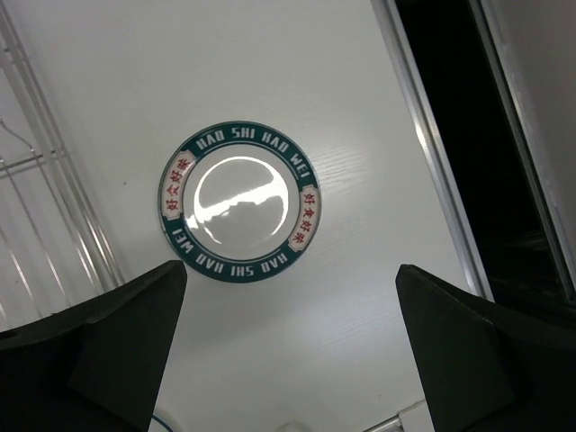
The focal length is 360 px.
The lateral shift required before the jaws line up with the teal plate seen at 238,202 is 6.0 centimeters left.
